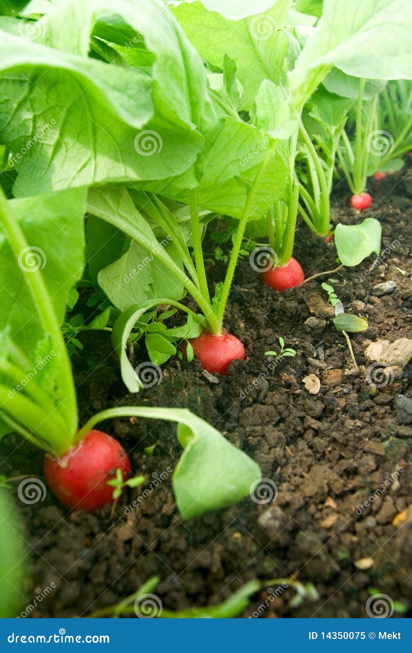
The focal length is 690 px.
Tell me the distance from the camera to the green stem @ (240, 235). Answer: 28.7 cm.
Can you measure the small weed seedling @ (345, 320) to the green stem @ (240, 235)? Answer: 6.9 cm
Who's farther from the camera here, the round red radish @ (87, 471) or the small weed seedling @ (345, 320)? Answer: My answer is the small weed seedling.
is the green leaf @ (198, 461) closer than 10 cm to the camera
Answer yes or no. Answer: No
